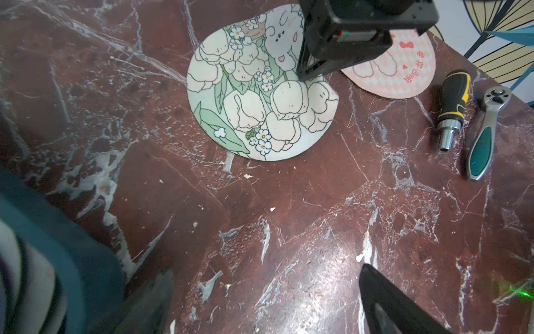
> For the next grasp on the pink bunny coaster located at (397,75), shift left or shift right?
right
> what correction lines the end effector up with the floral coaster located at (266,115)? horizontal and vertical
left by 0.0 inches; up by 1.6 inches
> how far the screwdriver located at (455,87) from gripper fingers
12.8 inches
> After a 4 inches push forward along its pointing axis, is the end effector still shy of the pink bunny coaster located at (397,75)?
yes
